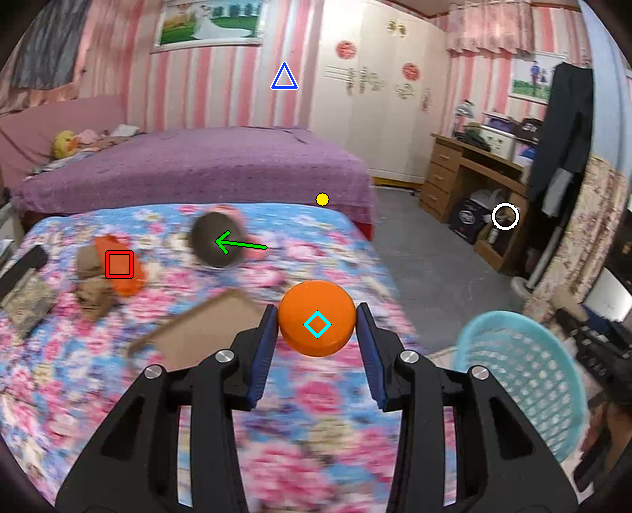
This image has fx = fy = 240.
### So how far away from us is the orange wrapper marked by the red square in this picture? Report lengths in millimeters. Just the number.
236

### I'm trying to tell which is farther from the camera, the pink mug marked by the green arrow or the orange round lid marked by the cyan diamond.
pink mug

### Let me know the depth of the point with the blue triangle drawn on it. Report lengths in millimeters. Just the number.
2256

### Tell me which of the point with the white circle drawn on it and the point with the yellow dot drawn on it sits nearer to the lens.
point with the yellow dot drawn on it

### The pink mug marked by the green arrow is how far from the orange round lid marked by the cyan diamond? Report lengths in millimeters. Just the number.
256

